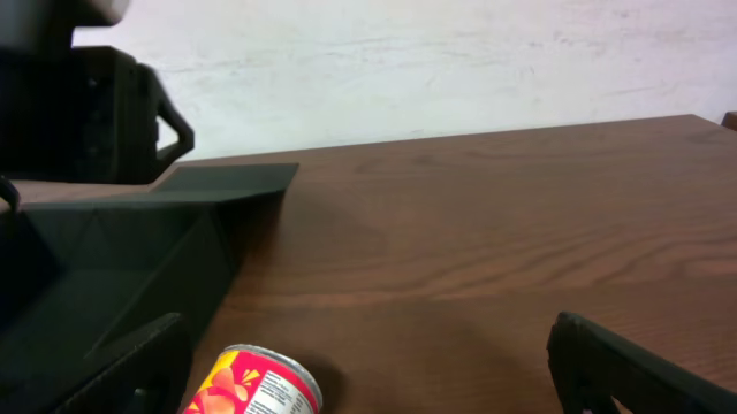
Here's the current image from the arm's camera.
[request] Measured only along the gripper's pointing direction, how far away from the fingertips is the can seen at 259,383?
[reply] Roughly 0.063m
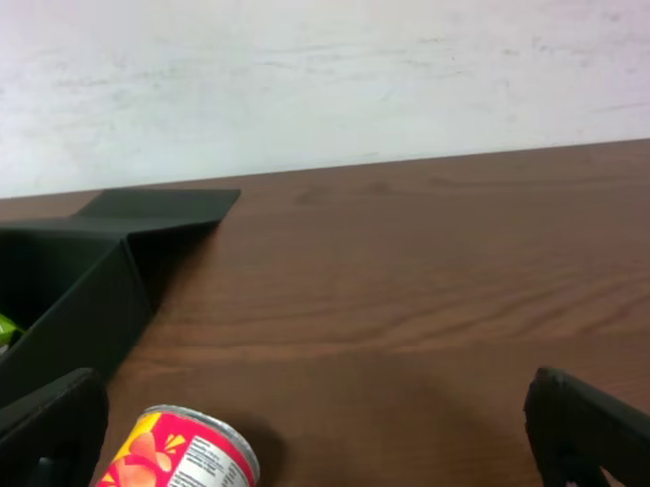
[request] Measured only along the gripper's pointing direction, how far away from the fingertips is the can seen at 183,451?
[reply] Roughly 0.063m
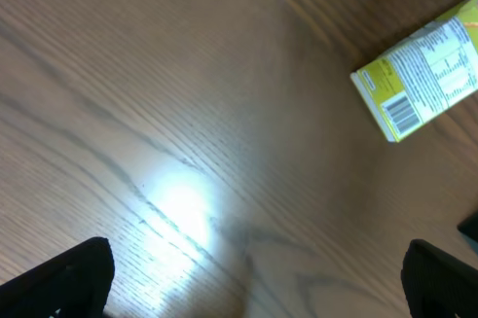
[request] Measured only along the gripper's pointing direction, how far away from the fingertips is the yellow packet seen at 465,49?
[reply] Roughly 0.226m
